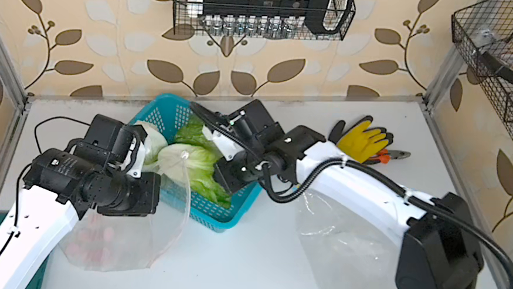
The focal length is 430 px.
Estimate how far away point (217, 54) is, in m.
1.15
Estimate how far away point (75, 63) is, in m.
1.17
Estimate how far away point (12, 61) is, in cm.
118.2
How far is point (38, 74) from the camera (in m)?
1.22
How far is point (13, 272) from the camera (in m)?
0.44
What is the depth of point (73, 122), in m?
0.68
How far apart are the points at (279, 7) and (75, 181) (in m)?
0.56
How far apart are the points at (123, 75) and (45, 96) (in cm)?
25.8
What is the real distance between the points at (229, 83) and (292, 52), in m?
0.20
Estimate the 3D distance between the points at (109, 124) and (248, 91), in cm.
73.4
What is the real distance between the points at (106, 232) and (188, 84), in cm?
54.1
